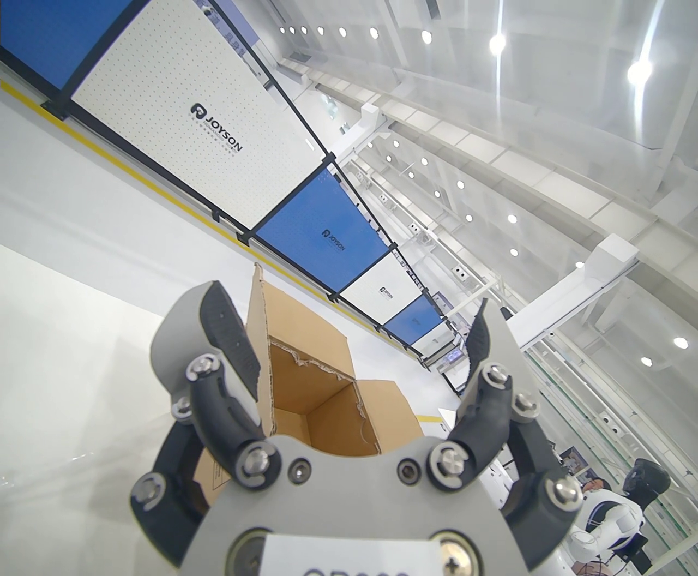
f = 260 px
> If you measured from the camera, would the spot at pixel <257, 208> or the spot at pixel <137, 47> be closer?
the spot at pixel <137, 47>
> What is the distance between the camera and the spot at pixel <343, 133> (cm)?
939 centimeters
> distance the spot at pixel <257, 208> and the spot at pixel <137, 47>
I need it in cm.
125 centimeters
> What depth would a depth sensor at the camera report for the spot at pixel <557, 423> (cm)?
791 centimeters
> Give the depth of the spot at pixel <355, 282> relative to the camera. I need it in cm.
357 centimeters
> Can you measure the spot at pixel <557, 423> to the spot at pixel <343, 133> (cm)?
1220 centimeters
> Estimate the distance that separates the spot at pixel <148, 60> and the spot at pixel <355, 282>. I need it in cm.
279 centimeters
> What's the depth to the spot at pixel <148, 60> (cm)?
141 centimeters
